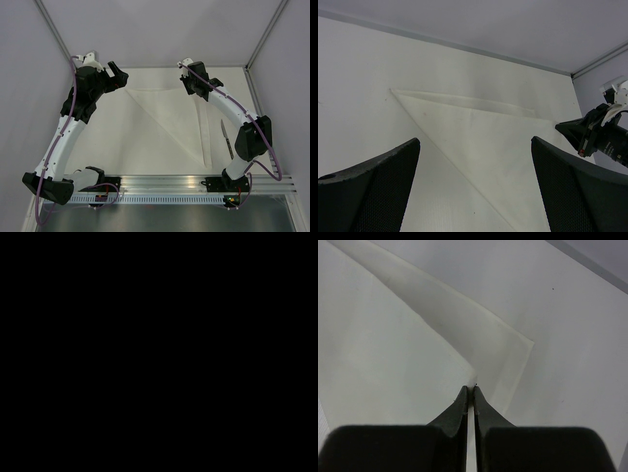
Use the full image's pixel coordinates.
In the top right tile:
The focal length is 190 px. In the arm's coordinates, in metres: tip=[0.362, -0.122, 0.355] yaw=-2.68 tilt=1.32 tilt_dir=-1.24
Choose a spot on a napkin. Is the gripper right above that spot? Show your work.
Napkin: pixel (483, 140)
Spot straight below the gripper: (407, 179)
Offset right in the image ≈ 0.198 m
Offset up in the image ≈ 0.117 m
Image right, in the arm's axes = (cos(yaw), sin(yaw)) = (cos(-2.68), sin(-2.68)) = (-0.895, -0.445)
Image up, in the arm's axes = (-sin(yaw), cos(yaw)) = (0.445, -0.895)
Move = offset right × image right + offset up × image up = 0.198 × (-0.895, -0.445) + 0.117 × (0.445, -0.895) = (-0.125, -0.193) m
New position = tip + move = (0.362, -0.122) + (-0.125, -0.193) = (0.237, -0.315) m
Distance to move = √((-0.125)² + (-0.193)²) = 0.230 m
Lined up (within 0.02 m)? 0.230 ≥ 0.02, so no
